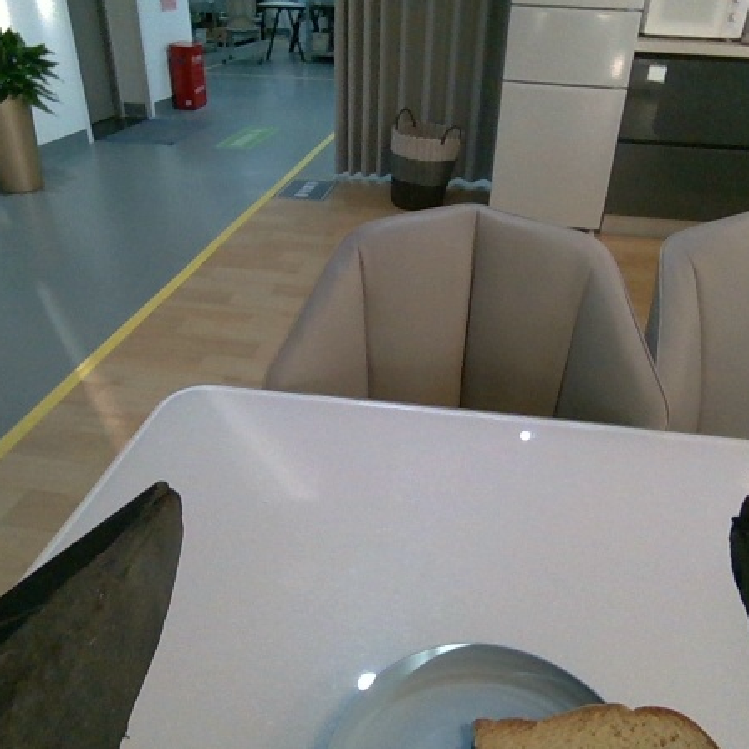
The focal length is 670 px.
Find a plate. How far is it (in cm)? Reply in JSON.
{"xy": [418, 703], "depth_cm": 43.5}
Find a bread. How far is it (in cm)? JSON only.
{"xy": [602, 738], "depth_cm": 38.3}
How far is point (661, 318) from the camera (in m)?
0.81
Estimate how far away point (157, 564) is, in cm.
9.0
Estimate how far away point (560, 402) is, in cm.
81.8
